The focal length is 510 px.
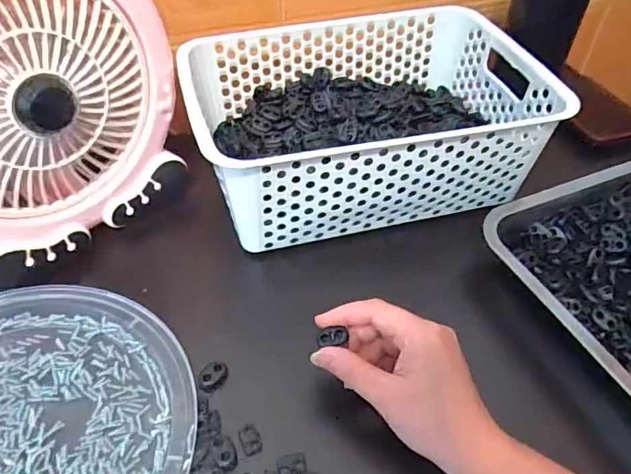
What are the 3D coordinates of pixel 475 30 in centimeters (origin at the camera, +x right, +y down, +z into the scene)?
(17.5, -22.6, 55.6)

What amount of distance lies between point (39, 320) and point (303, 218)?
22.0 centimetres

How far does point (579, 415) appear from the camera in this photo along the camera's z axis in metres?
0.396

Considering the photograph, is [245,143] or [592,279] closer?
[592,279]

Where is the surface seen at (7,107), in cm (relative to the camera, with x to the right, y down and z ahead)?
(-22.0, -9.3, 35.7)

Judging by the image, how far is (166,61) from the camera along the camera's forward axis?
455mm

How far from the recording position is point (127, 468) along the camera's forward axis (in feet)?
1.037

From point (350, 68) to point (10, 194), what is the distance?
14.60 inches

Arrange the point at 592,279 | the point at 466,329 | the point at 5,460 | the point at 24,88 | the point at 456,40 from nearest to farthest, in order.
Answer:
the point at 5,460 → the point at 24,88 → the point at 592,279 → the point at 466,329 → the point at 456,40

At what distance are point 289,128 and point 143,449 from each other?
1.018 feet

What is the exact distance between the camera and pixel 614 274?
1.407 feet

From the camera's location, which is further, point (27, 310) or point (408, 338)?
point (27, 310)

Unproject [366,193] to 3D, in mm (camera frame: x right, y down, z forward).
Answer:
(43, -36, 423)

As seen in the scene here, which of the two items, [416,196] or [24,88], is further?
[416,196]

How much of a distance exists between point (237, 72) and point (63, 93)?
0.203m

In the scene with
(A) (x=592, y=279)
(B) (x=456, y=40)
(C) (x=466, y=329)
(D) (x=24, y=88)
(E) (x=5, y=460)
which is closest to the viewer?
(E) (x=5, y=460)

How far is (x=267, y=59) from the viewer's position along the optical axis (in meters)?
0.542

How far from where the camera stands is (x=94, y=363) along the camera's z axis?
36.6 cm

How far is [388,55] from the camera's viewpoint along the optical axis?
583 mm

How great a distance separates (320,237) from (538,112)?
0.774 feet

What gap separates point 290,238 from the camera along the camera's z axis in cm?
44.4

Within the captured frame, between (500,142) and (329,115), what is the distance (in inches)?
6.49

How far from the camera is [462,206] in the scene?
19.00 inches
